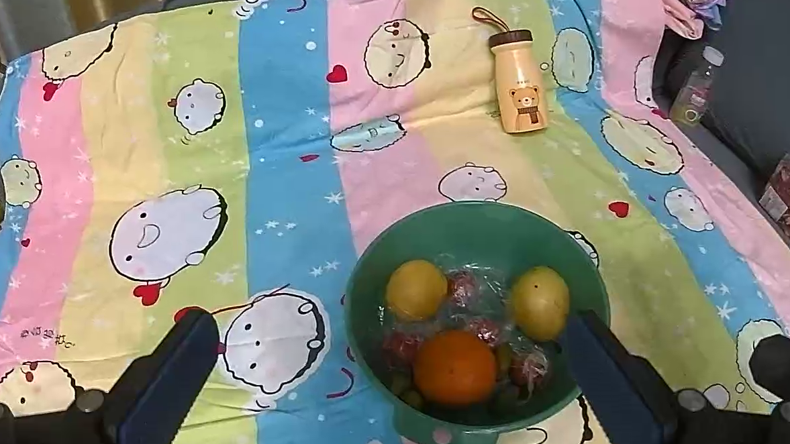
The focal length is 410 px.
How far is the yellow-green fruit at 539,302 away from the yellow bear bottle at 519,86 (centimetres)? Looks like 31.3 centimetres.
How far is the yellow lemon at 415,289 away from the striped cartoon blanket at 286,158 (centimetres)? Looks like 29.2 centimetres.
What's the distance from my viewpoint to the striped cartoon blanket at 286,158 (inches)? Somewhere near 21.5 inches.
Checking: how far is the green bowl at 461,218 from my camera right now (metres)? About 0.370 metres from the camera.
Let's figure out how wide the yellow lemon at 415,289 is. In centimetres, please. It measures about 5.1 centimetres.
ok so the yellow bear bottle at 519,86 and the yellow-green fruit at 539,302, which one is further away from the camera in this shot My answer is the yellow bear bottle.
